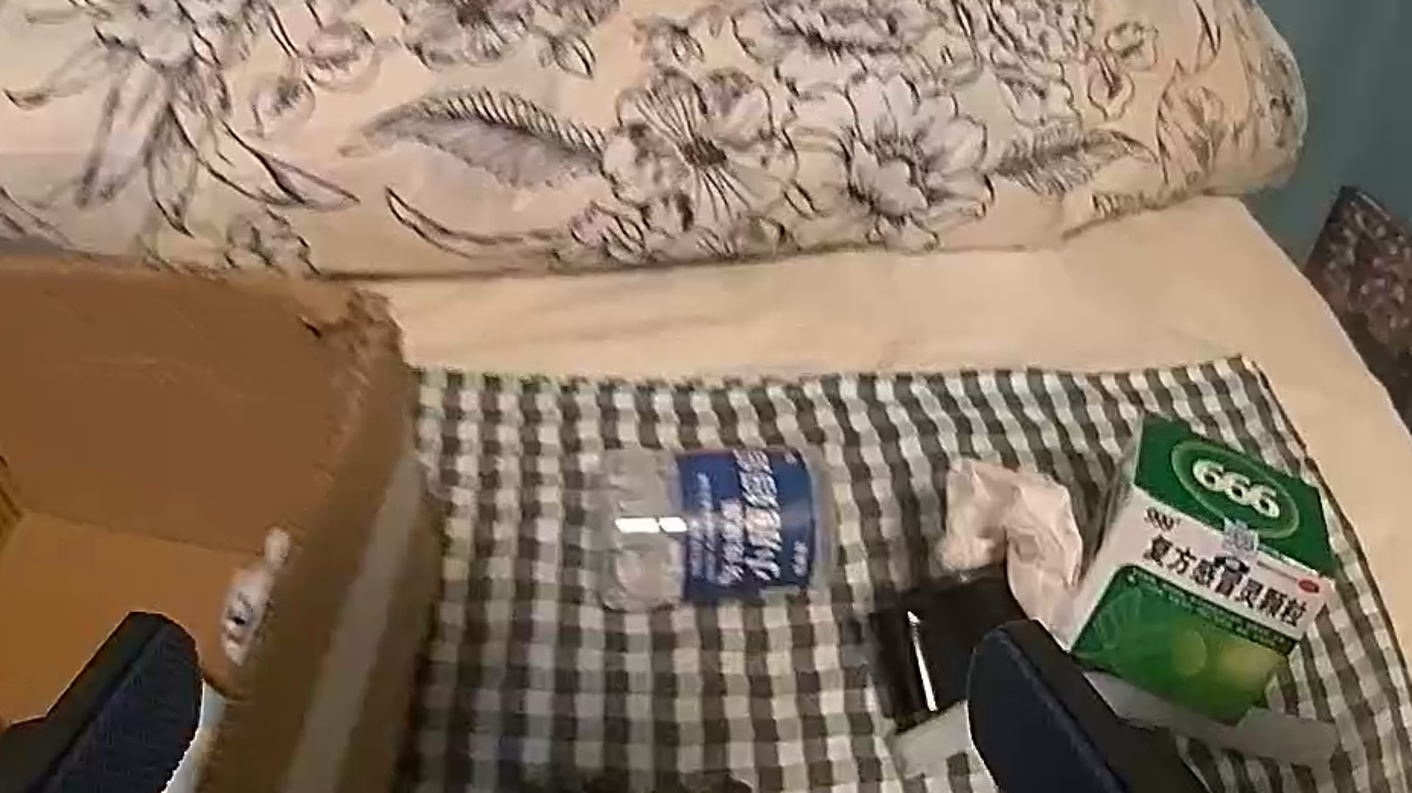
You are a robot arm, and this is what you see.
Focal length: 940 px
Question: If a scanner read the photo column by column starting from the right, which would it reach first: the blue label @ (741,500) or the white tissue @ (1003,513)?
Answer: the white tissue

Question: If you number the objects in this photo along a horizontal line so that the blue label @ (741,500) gets a larger number than the white tissue @ (1003,513), do you start counting from the right or left?
Answer: right

